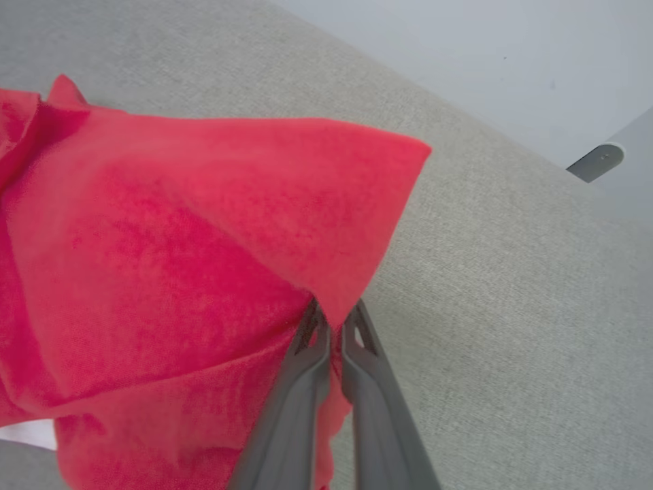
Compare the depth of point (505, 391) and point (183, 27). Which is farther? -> point (183, 27)
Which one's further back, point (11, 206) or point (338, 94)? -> point (338, 94)
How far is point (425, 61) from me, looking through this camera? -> about 42.0 centimeters
